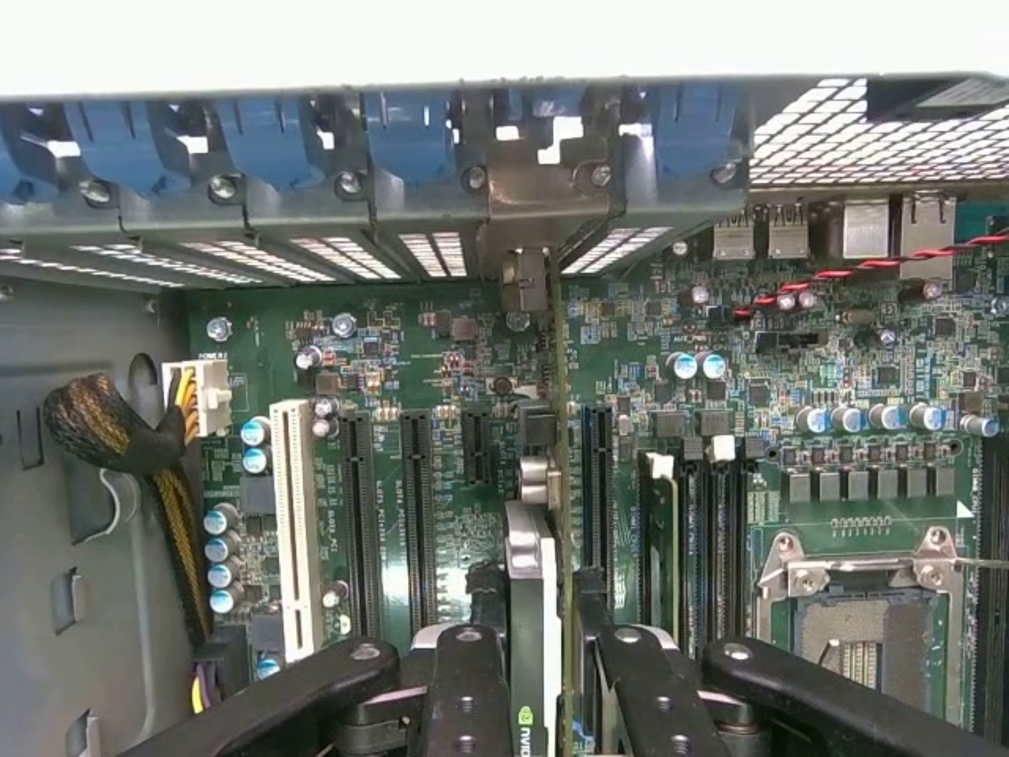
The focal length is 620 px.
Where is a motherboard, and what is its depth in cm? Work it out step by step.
Pixel: (773, 464)
Endpoints: (204, 483), (981, 487)
Size in pixels = sqrt((981 - 204)^2 + (487 - 483)^2) = 777 px
Actual size ≈ 27.2 cm
Distance = focal length * actual size / size in pixels = 620 * 27.2 / 777 = 21.7 cm
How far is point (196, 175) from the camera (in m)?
0.097
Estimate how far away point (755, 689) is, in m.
0.093
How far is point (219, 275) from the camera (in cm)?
16.7
